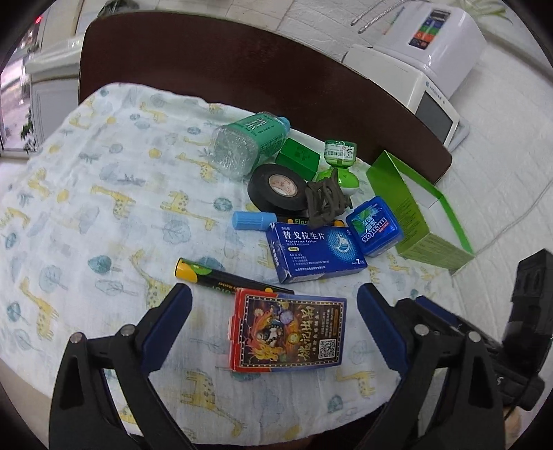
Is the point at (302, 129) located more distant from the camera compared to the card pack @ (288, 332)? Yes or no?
yes
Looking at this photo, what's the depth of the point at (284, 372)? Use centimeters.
about 13.4 centimeters
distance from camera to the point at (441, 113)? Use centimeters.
about 35.0 centimeters
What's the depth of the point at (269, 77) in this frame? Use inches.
about 10.3 inches
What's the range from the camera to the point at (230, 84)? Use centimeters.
about 26.3 centimeters
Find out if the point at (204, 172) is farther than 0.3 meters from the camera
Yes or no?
no
